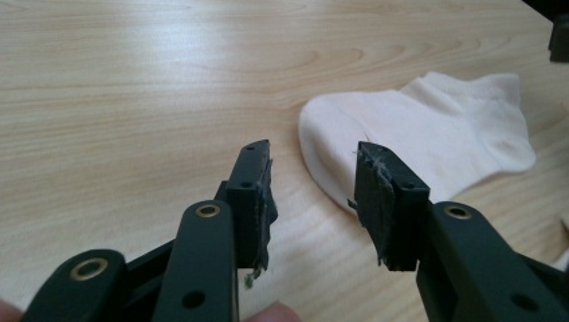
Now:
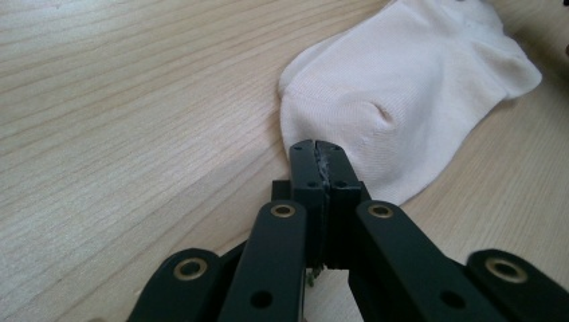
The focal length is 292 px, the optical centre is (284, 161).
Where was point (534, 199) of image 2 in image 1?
out of view
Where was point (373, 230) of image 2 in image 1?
on the gripper
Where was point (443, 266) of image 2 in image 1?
on the gripper
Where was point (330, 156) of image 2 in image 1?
on the gripper
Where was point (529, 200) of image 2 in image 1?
out of view
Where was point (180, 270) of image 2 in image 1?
on the gripper
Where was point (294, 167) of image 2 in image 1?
on the gripper
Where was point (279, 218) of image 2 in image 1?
on the gripper
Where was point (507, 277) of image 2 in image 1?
on the gripper
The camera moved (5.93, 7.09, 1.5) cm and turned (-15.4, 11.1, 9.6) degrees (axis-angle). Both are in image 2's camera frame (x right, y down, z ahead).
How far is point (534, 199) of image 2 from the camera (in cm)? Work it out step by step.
Match in image 1: out of view, so can't triangulate
Depth by eye: about 16.0 cm
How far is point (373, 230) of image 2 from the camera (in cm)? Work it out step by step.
Match in image 1: it moves with the camera, so can't triangulate
Depth by eye: about 6.3 cm
